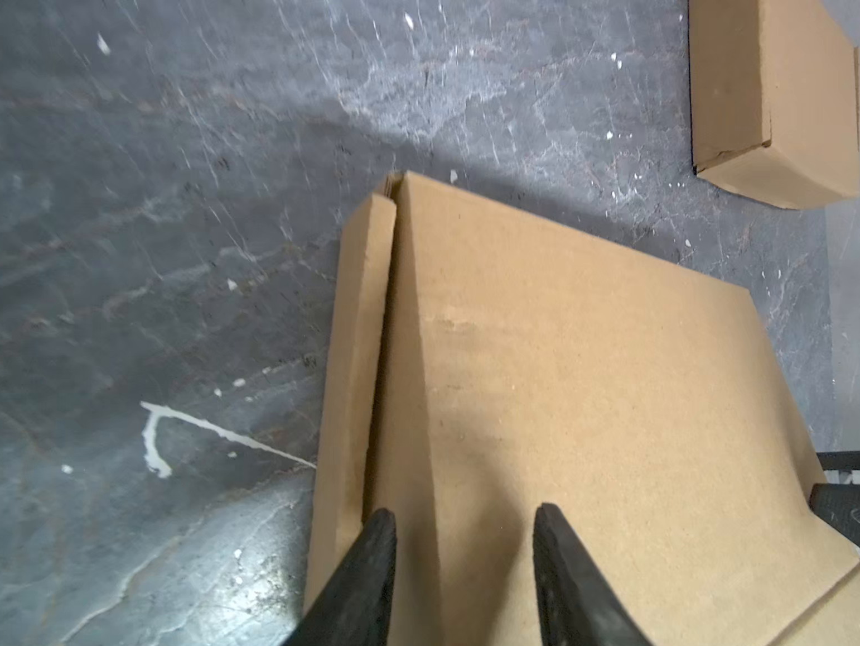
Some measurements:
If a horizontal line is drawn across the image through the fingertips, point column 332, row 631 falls below it.
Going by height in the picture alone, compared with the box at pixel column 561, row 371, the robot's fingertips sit lower.
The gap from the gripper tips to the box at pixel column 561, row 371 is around 6.0cm.
